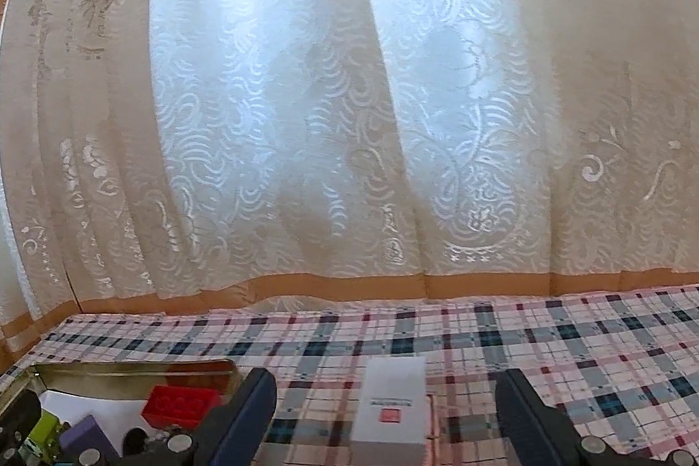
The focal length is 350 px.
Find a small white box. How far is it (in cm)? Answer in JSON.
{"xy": [391, 429], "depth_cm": 17.7}
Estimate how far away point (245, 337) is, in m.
0.36
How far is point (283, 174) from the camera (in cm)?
36.3
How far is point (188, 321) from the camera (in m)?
0.40
